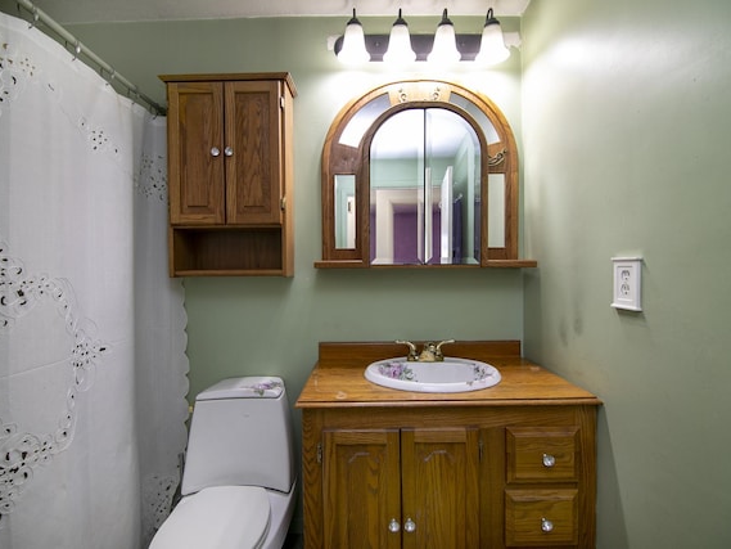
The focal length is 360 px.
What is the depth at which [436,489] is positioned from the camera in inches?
42.7

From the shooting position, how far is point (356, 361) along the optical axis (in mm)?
1573

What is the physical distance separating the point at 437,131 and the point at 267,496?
153 cm

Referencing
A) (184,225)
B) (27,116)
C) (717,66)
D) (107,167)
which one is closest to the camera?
(717,66)

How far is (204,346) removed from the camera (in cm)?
158

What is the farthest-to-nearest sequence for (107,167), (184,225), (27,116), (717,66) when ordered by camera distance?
1. (184,225)
2. (107,167)
3. (27,116)
4. (717,66)

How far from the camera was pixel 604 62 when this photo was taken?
1.04 metres

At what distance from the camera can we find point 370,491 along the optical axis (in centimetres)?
108

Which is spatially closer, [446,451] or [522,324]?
[446,451]

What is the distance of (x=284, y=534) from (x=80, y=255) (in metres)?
1.12

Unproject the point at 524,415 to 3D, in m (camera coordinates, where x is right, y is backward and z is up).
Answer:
(0.49, -1.10, -0.43)

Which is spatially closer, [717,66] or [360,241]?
[717,66]

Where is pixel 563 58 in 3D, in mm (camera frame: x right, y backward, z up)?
(690, -1254, 753)

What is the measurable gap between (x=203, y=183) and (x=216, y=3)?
0.79m

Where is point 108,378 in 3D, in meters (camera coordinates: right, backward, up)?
(-0.83, -1.15, -0.34)

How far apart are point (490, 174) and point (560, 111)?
1.14 feet

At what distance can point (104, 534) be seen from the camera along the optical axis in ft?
3.69

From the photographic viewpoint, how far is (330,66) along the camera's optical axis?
1.57m

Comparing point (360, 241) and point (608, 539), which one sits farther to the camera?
point (360, 241)

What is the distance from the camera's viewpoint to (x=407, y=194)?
58.7 inches

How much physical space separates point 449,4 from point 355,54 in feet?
1.58

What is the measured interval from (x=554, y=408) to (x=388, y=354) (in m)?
0.68

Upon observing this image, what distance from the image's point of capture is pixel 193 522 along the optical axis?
1.06 meters
